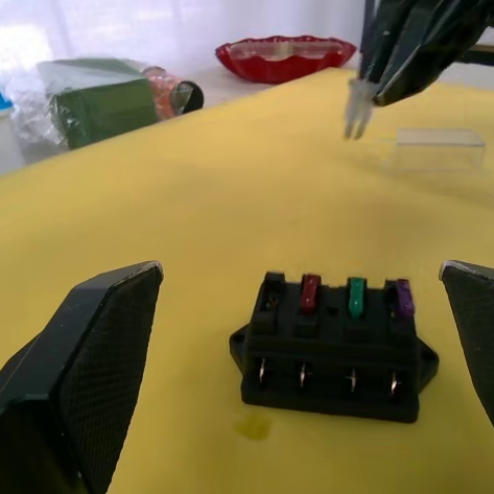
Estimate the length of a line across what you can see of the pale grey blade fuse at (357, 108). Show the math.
Real size ≈ 1.0 cm
Opposite edges: (345, 107), (372, 111)
Size in the image = √((372 − 345)² + (111 − 107)²) = 27 px
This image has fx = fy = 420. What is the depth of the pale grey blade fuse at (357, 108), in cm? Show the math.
Distance = focal length × real size / size in the image = 420 × 1.0 / 27 = 15.6 cm
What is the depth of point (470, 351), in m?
0.090
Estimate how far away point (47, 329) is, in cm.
6.6
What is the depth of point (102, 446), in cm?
6.8
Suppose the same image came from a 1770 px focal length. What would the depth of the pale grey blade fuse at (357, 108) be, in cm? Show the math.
Distance = focal length × real size / size in the image = 1770 × 1.0 / 27 = 65.6 cm
